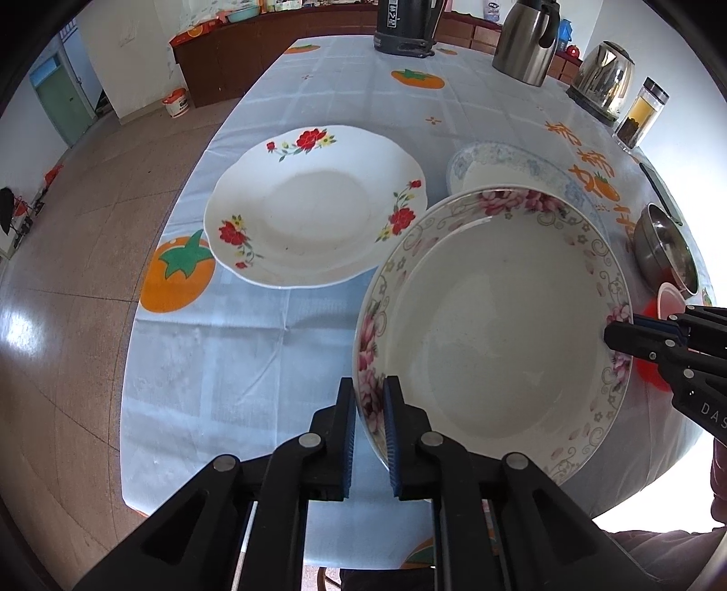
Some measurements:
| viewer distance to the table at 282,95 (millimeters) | 311 |
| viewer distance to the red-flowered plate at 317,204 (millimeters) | 224 |
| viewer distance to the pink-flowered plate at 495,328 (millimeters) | 141 |
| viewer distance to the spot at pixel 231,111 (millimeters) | 1696 |
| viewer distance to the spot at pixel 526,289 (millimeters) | 142 |
